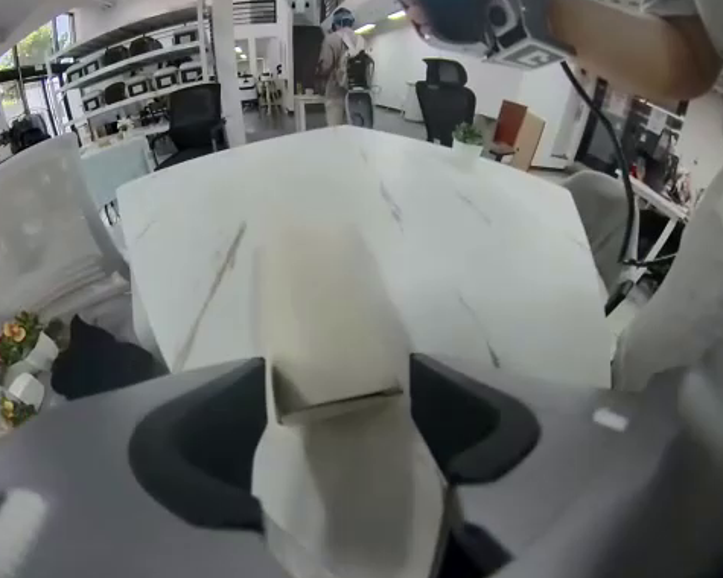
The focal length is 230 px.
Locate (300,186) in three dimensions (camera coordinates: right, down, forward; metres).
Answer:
(-0.087, -0.148, 0.298)

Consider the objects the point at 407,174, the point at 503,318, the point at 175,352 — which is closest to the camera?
the point at 175,352

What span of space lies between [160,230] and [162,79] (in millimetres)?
2939

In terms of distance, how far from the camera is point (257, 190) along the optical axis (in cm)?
27.9

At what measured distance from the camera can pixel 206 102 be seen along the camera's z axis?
3.917 ft

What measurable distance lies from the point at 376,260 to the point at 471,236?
4.94 inches

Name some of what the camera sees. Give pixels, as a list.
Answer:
- white chair (26, 227)
- case (321, 304)

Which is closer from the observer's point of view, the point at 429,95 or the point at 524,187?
the point at 524,187

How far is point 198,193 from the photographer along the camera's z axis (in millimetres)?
264

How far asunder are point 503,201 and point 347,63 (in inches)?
85.07

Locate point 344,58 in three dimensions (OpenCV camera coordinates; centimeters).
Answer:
(-9.0, -199.3, 137.1)

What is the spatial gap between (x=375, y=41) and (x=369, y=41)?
0.920 feet

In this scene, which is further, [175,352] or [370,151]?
[370,151]

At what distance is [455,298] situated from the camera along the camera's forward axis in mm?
184

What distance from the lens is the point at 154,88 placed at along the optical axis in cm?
123.3

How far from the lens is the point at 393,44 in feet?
10.759

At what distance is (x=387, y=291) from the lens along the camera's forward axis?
0.183 m

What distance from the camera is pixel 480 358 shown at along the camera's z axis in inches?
5.91
